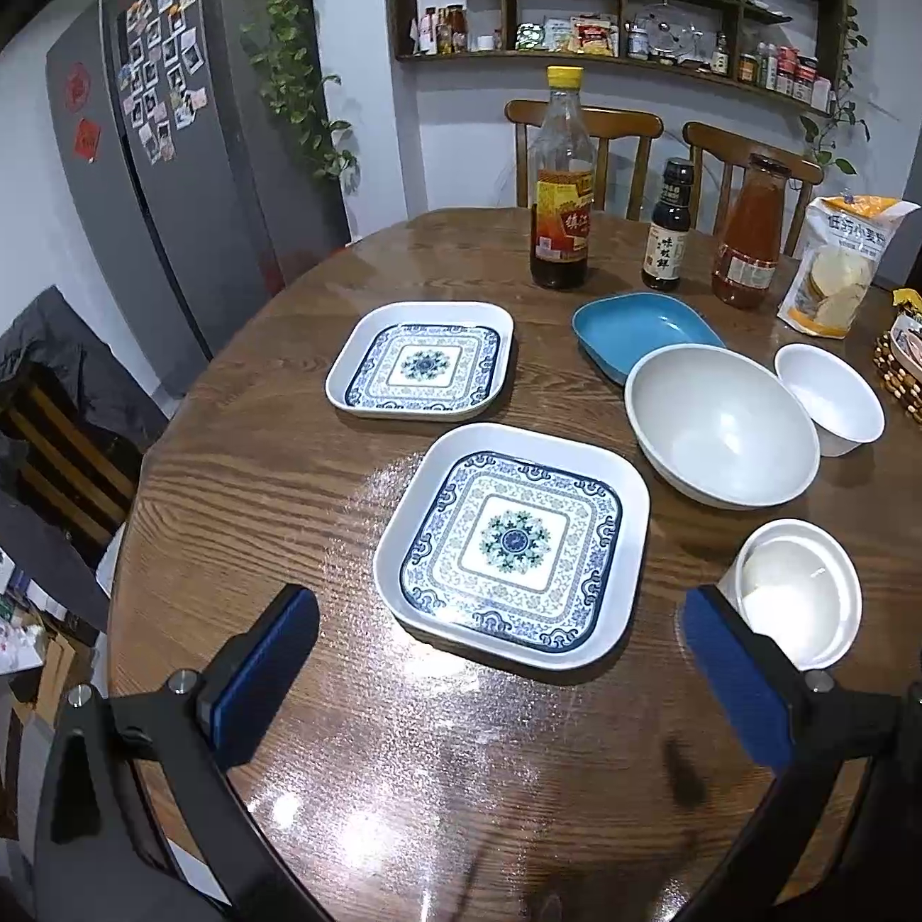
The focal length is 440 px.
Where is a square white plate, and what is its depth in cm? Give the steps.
Pixel: (513, 539)
Edge pixels: (399, 505), (637, 579)
Size in pixels = sqrt((637 - 399)^2 + (579 - 505)^2) = 249 px
Real size ≈ 15.2 cm
Depth = focal length * real size / size in pixels = 440 * 15.2 / 249 = 26.9 cm
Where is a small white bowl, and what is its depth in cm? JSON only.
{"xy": [849, 418], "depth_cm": 30.8}
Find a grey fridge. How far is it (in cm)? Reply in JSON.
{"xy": [203, 215], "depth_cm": 83.4}
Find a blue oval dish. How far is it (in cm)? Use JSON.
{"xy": [624, 328], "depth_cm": 39.2}
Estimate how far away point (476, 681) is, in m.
0.216
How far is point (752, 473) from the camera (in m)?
0.281
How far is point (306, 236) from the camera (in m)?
1.141
